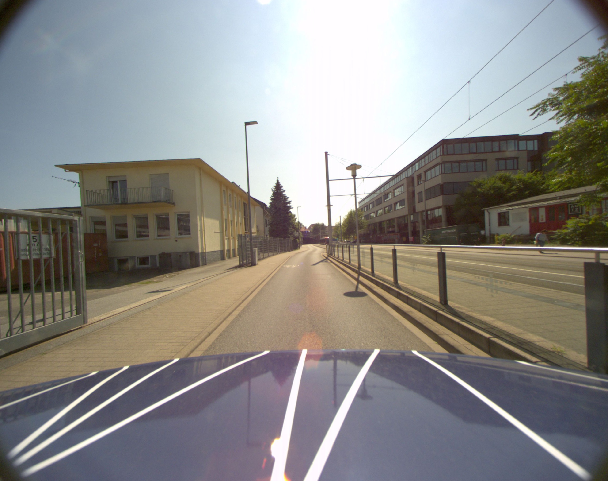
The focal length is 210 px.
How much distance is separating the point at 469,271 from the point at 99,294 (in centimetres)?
1477

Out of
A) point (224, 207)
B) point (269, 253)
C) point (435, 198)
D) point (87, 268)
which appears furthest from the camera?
point (435, 198)

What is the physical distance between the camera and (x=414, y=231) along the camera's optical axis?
5097 cm

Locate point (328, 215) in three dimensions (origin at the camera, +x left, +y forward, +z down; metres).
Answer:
(-2.30, 20.75, -2.64)

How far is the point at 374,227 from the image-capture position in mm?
78295

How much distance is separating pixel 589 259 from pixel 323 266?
13.7m

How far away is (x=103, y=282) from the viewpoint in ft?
37.5

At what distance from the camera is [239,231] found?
24048 millimetres

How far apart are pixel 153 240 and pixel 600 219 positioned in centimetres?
3312

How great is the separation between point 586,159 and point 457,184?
2808 cm

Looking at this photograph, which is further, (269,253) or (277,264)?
(269,253)

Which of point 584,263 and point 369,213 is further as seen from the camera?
point 369,213

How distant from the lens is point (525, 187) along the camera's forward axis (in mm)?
27989

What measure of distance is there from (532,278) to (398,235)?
4841 centimetres

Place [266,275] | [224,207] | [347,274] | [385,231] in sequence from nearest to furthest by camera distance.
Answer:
[347,274], [266,275], [224,207], [385,231]

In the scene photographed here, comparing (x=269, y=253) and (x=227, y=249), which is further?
(x=269, y=253)

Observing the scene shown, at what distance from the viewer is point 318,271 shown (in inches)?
457

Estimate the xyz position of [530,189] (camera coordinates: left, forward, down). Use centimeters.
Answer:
(-2919, 2767, -689)

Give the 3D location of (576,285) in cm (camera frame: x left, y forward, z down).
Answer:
(-701, 552, 111)

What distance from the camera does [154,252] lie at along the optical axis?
1489 cm

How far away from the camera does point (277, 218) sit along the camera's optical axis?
3660 centimetres

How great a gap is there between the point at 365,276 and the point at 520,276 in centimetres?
502

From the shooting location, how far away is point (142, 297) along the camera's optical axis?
706cm
